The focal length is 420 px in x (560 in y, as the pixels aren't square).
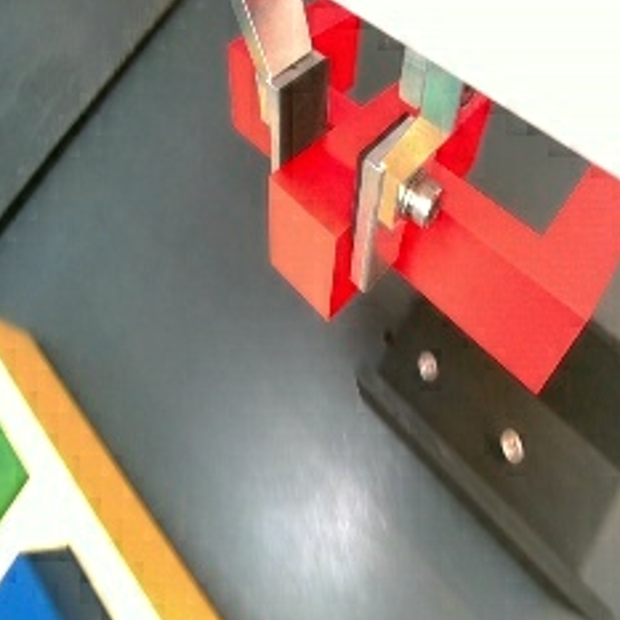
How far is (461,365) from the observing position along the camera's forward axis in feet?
0.757

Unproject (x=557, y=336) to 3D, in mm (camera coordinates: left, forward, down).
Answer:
(-77, 129, 6)

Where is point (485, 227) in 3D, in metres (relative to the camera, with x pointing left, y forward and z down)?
(-0.058, 0.139, -0.021)

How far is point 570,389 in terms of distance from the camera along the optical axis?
208 millimetres

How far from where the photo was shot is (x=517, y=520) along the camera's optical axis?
171 mm

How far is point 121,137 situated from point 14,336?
0.136m

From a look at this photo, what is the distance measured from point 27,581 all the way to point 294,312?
6.42 inches

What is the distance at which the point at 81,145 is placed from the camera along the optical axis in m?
0.329

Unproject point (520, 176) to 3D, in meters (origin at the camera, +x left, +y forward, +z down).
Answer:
(-0.132, 0.260, -0.062)

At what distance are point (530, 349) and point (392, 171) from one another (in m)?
0.066

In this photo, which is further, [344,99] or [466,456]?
[466,456]

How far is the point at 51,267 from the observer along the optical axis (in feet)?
0.993

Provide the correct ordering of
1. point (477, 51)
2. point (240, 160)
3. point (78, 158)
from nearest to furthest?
point (477, 51) → point (240, 160) → point (78, 158)

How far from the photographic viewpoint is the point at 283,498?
23.5cm

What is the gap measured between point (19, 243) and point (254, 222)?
18.6 cm

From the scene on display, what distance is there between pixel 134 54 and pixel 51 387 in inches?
8.48

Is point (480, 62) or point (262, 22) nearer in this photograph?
point (480, 62)

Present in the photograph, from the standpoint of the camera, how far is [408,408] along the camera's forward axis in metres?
0.189

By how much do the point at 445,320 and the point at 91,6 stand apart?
1.030 feet

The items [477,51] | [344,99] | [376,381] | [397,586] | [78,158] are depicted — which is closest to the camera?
[477,51]

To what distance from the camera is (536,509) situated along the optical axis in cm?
20.6

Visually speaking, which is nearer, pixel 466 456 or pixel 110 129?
pixel 466 456

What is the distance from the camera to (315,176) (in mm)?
147
